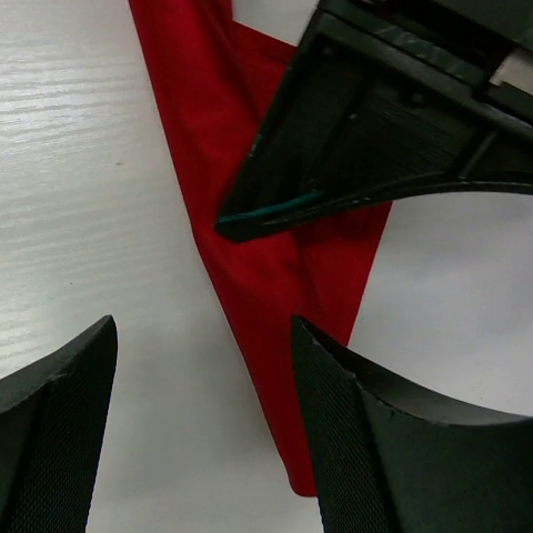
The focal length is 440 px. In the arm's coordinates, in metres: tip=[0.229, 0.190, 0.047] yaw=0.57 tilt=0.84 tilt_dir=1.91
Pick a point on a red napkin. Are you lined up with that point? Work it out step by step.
Red napkin: at (270, 289)
Where the gripper would land if lowered vertically: (179, 310)
Error right in the picture ≈ 0.037 m
Error up in the picture ≈ 0.010 m
Picture right, in the arm's axes = (cos(yaw), sin(yaw)) = (cos(0.57), sin(0.57)) = (0.842, 0.540)
Picture up, in the arm's axes = (-sin(yaw), cos(yaw)) = (-0.540, 0.842)
Move = error right × picture right + error up × picture up = 0.037 × (0.842, 0.540) + 0.010 × (-0.540, 0.842) = (0.026, 0.028) m
Goal = tip + move = (0.229, 0.190) + (0.026, 0.028) = (0.255, 0.218) m
Length of the move = √(0.026² + 0.028²) = 0.038 m
Lined up (within 0.02 m)? 0.038 ≥ 0.02, so no
